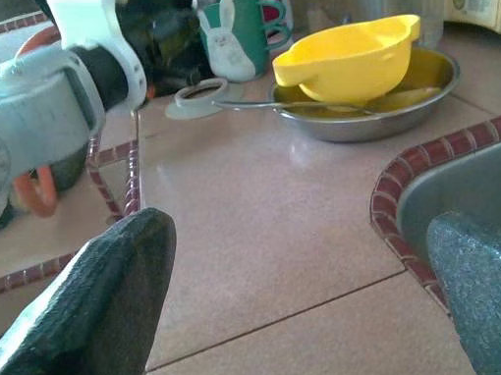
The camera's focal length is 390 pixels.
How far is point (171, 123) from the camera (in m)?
0.437
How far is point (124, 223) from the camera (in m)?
0.083
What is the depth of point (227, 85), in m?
0.453
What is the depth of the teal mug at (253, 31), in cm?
46.1
